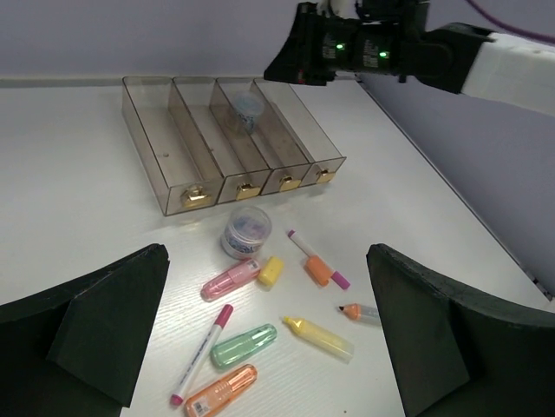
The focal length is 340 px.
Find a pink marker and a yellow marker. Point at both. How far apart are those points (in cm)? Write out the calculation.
Pink marker: pixel (203, 351), depth ≈ 37.7 cm
Yellow marker: pixel (305, 329), depth ≈ 43.4 cm
Gap in the image plane ≈ 11.9 cm
Depth gap = 43.4 - 37.7 = 5.7 cm
Total distance = √(gap in the image plane² + depth gap²) = √(11.9² + 5.7²) = 13.2 cm
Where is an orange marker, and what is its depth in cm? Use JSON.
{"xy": [206, 403], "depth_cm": 34.7}
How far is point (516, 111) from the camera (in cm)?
70.2
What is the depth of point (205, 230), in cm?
47.7
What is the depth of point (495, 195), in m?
0.77
